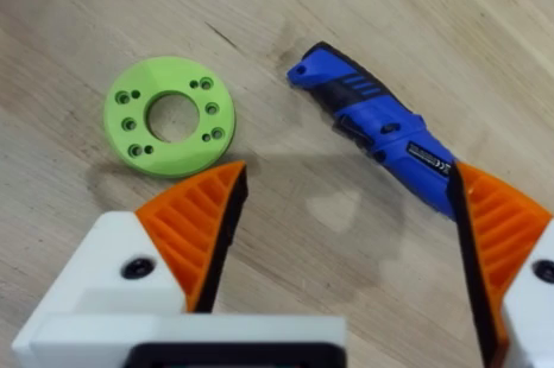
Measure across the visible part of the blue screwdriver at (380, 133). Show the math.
Physical span ≈ 4.6 cm
Opposite edges: (366, 150), (405, 105)
Span in the image = √((405 - 366)² + (150 - 105)²) = 60 px
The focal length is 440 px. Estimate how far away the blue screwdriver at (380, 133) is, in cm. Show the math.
Depth = focal length × physical span / span in the image = 440 × 4.6 / 60 = 33.7 cm
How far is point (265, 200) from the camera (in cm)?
34.4
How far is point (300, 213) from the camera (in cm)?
35.2
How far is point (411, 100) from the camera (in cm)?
38.5
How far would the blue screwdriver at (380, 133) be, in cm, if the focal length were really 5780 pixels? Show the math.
Depth = focal length × physical span / span in the image = 5780 × 4.6 / 60 = 443.1 cm
